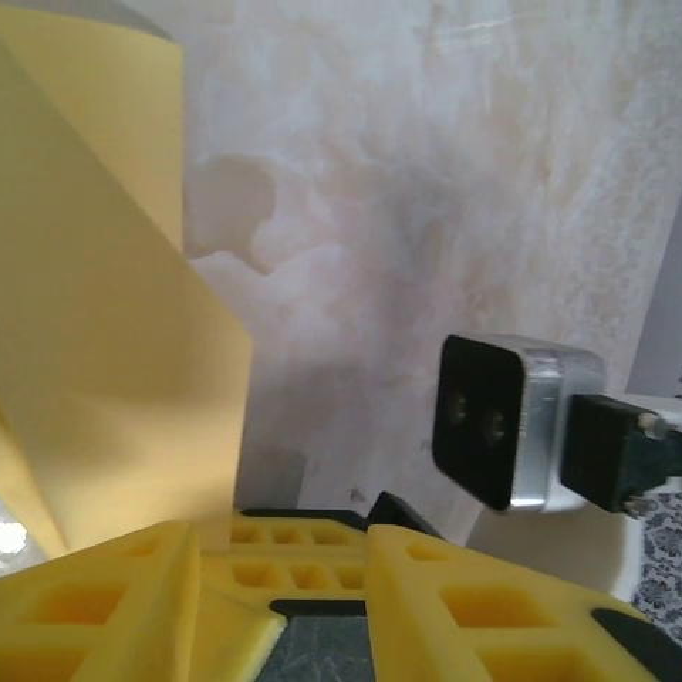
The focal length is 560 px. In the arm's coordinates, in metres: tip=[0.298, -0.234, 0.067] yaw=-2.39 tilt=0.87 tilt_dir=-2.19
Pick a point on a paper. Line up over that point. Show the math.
Paper: pixel (112, 361)
Where the gripper would land: (123, 458)
Error right in the image ≈ -0.001 m
Error up in the image ≈ 0.023 m
Image right, in the arm's axes = (cos(yaw), sin(yaw)) = (cos(-2.39), sin(-2.39)) = (-0.731, -0.683)
Image up, in the arm's axes = (-sin(yaw), cos(yaw)) = (0.683, -0.731)
Move = error right * image right + error up * image up = -0.001 * (-0.731, -0.683) + 0.023 * (0.683, -0.731) = (0.016, -0.016) m
New position = tip + move = (0.298, -0.234) + (0.016, -0.016) = (0.314, -0.250) m
Length of the move = sqrt(0.016^2 + (-0.016)^2) = 0.023 m
Lined up before moving (within 0.02 m)? 0.023 >= 0.02, so no
